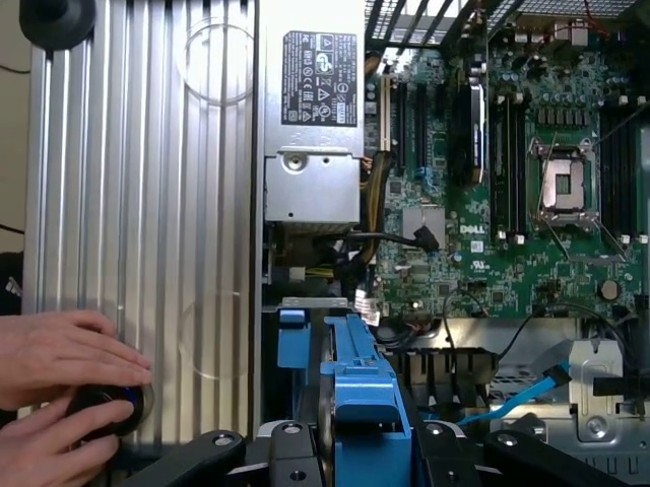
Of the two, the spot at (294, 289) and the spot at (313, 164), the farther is the spot at (294, 289).
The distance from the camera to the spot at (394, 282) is 41.6 cm.
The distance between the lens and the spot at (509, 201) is 41.0 cm.
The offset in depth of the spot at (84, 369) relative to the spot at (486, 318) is -7.7 cm.
